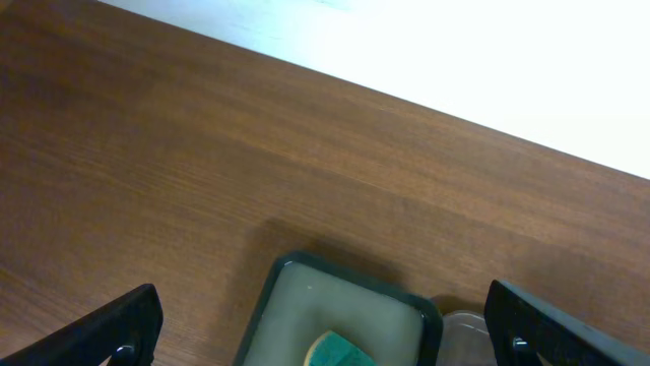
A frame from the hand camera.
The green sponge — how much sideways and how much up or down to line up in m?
Right by 0.007 m and down by 0.222 m.
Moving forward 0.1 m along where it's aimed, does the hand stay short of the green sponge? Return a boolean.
True
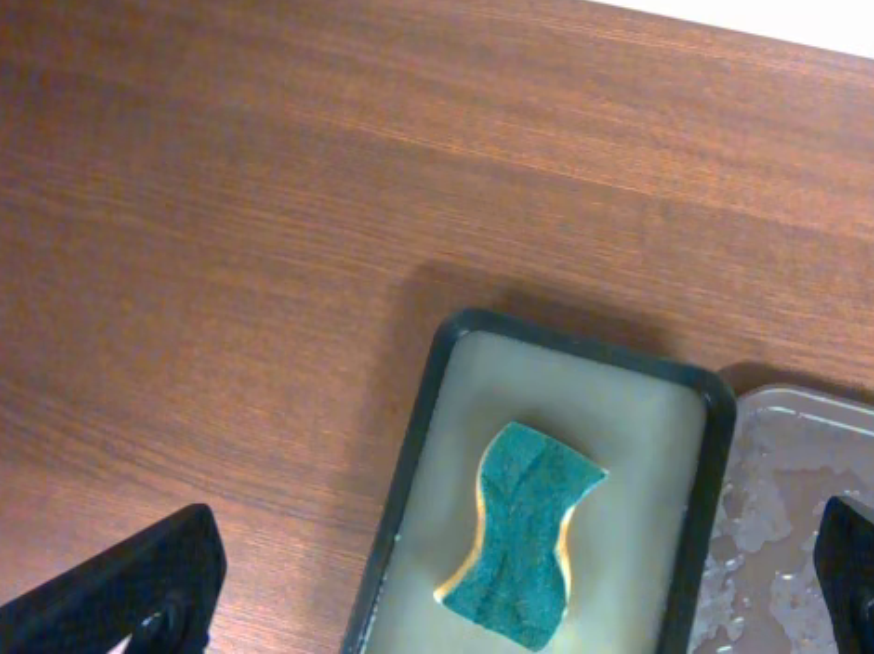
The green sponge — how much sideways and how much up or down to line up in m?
Left by 0.009 m and down by 0.221 m.
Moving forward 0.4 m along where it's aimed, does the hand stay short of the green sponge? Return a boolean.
False
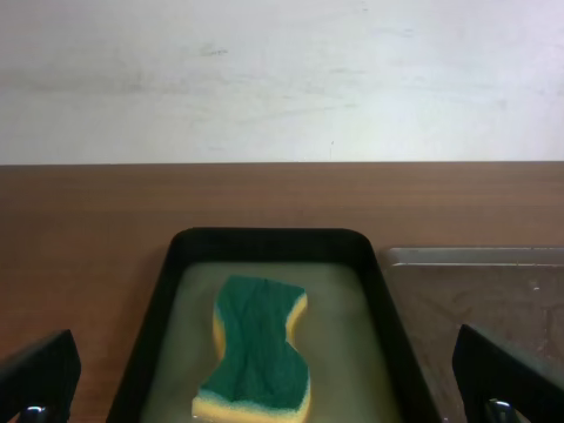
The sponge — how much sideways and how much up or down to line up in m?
Left by 0.009 m and down by 0.131 m.
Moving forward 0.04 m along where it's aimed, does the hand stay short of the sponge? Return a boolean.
True
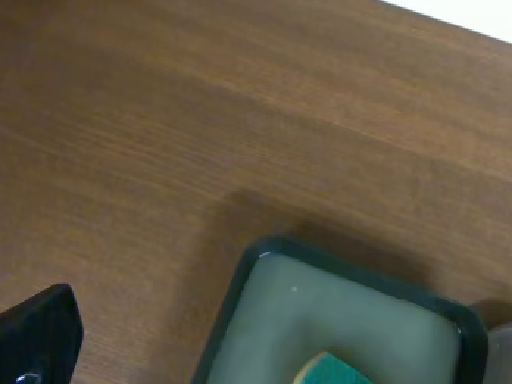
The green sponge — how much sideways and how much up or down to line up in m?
Right by 0.007 m and down by 0.222 m.
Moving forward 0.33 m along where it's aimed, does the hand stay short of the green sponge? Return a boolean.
False
